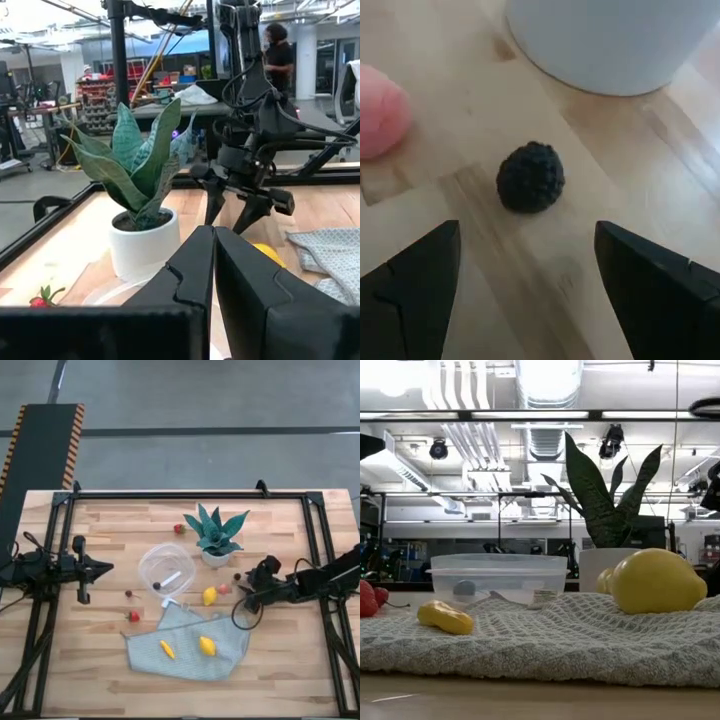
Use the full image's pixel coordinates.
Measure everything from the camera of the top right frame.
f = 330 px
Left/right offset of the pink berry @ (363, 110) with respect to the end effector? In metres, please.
Left: 0.057 m
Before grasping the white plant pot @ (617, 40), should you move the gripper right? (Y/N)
Y
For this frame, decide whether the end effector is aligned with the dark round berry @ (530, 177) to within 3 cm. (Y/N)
Y
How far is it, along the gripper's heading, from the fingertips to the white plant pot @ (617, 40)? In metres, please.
0.045 m
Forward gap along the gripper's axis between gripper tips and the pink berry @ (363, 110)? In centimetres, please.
1.0 cm
